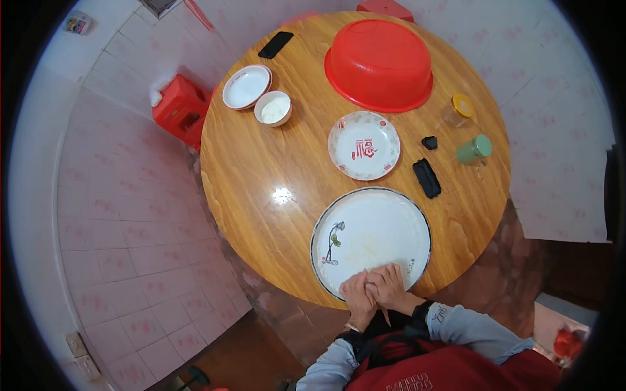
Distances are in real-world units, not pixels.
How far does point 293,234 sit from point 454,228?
0.507m

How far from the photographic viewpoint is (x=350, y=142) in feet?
1.863

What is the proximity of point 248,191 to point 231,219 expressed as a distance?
0.372ft

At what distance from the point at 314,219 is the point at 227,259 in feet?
3.633

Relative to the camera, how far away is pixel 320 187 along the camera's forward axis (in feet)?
1.905

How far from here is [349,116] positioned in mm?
547

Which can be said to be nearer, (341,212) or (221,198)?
(341,212)

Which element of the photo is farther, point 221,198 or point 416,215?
point 221,198

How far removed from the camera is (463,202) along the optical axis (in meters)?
0.519

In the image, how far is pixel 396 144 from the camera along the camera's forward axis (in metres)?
0.524

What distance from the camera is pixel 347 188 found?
572 mm

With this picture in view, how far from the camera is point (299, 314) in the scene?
1.283 meters

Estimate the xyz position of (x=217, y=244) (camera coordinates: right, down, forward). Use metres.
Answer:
(-0.766, 0.379, 1.404)

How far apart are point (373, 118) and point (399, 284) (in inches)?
18.26

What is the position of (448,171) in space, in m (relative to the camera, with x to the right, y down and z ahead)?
(0.419, -0.078, 0.531)

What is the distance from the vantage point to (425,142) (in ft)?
1.730

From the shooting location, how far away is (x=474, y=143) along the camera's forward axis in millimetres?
421

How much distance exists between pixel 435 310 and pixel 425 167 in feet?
1.293

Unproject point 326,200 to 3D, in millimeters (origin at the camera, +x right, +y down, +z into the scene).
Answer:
(31, 14, 573)

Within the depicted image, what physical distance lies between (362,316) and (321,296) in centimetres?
17.7
